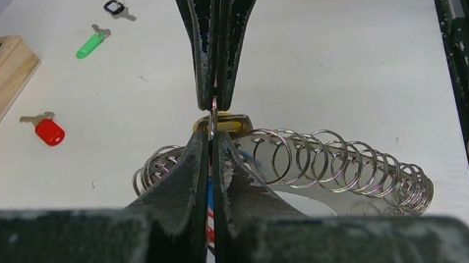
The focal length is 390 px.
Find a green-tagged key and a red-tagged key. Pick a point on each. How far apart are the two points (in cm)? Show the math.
Green-tagged key: at (94, 41), depth ≈ 52.5 cm
Red-tagged key: at (46, 129), depth ≈ 42.6 cm
Offset in the image plane ≈ 11.2 cm
Depth offset = 52.5 − 42.6 = 9.9 cm
Total distance = √(offset in the image plane² + depth offset²) = √(11.2² + 9.9²) = 14.9 cm
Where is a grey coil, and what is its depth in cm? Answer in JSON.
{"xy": [320, 166], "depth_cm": 15.6}
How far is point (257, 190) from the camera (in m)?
0.089
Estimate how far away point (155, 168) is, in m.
0.151
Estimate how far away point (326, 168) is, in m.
0.157
